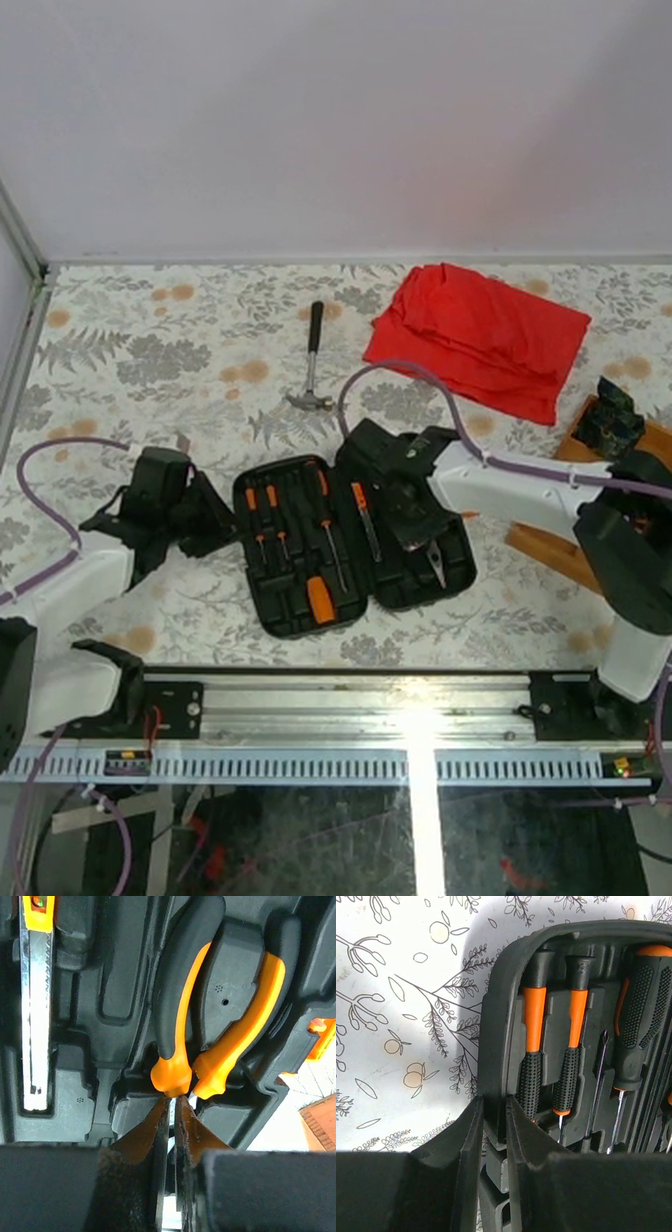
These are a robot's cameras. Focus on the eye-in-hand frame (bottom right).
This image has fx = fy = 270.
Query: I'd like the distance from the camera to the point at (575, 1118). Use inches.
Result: 7.2
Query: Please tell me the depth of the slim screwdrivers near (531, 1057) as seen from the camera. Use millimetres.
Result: 139
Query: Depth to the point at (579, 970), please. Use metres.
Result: 0.138
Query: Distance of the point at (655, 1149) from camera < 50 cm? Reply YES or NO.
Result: YES
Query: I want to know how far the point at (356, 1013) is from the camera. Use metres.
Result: 0.111
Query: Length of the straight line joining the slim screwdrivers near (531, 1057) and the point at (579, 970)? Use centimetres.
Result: 5.0
